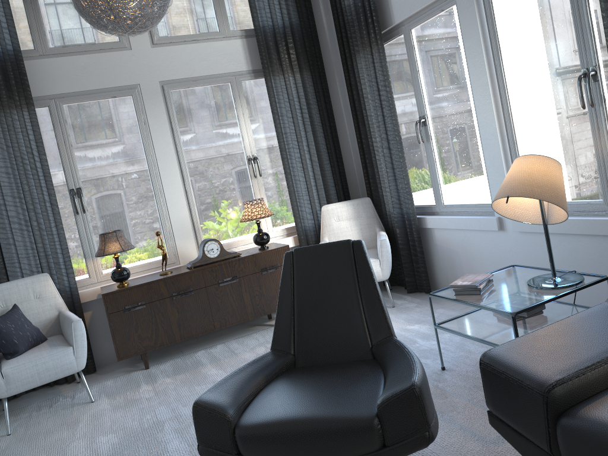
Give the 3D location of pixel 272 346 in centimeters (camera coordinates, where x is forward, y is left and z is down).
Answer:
(229, 14, 61)

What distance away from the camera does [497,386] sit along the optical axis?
1704 mm

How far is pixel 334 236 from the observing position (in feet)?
14.8

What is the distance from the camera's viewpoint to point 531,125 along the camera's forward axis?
10.1 ft

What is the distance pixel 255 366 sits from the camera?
84.4 inches

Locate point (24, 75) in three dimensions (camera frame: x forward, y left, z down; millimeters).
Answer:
(3738, 1989, -932)

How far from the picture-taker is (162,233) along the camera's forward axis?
423cm

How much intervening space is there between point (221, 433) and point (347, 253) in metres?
0.90

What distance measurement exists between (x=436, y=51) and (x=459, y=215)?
3.84 feet

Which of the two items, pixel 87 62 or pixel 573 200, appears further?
pixel 87 62

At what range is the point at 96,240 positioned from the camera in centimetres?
406

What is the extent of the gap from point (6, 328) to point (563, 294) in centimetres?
314

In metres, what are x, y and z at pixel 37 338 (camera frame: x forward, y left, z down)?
(3.39, 1.71, 0.85)

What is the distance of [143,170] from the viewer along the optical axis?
4.19 m

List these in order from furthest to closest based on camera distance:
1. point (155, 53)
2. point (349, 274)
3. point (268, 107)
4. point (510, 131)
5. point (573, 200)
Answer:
point (268, 107) → point (155, 53) → point (510, 131) → point (573, 200) → point (349, 274)

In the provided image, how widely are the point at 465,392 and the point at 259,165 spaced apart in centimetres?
262

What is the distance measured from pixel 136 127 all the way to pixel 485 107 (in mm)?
2619

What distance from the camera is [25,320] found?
11.2 ft

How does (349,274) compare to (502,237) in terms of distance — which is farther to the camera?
(502,237)

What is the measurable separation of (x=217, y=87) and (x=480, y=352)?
2921 millimetres

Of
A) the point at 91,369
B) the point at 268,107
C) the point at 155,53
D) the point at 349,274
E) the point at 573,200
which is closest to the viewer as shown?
the point at 349,274

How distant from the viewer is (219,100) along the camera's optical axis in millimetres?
4436

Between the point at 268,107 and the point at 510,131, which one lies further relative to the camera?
the point at 268,107
